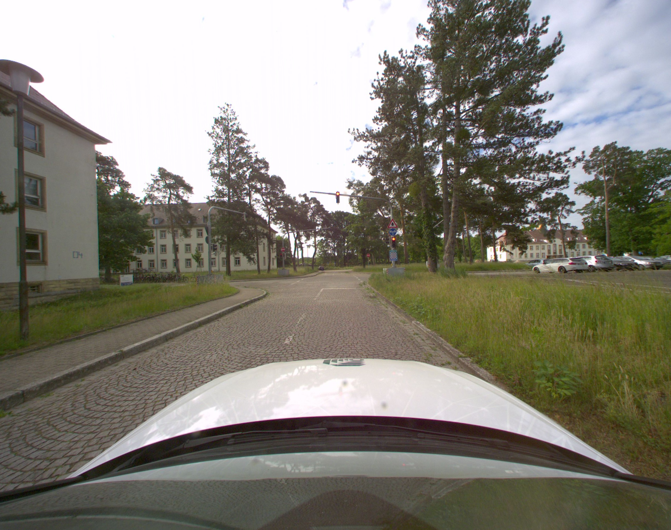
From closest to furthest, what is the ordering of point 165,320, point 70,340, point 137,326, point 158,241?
point 70,340, point 137,326, point 165,320, point 158,241

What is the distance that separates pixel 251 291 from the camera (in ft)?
51.9

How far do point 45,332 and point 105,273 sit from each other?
1376 inches

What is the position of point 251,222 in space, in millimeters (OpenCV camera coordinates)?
(-11808, -5391, 33309)

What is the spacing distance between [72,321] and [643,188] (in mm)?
94475

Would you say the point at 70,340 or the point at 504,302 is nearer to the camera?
the point at 504,302

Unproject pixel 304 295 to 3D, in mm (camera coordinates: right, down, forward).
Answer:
(-1848, 1629, 13022)

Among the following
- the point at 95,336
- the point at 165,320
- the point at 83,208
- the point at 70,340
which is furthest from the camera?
the point at 83,208

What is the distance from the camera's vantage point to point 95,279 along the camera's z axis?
1958cm

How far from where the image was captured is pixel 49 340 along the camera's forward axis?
5.17 m

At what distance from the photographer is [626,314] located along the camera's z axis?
3934mm

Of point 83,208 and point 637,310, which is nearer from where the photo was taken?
point 637,310

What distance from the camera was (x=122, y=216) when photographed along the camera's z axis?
29835mm

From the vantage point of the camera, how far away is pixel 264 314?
807cm

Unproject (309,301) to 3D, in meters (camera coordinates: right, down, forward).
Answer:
(-1.25, 1.54, 10.25)

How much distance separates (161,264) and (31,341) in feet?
217

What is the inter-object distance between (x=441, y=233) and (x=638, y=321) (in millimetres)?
46705

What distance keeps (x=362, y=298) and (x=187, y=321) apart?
6741mm

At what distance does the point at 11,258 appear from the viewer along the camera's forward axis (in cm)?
1463

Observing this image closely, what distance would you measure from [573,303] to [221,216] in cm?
3541

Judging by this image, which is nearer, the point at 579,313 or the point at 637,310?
the point at 637,310

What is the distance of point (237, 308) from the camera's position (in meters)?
10.0

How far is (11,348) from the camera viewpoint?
15.3 feet
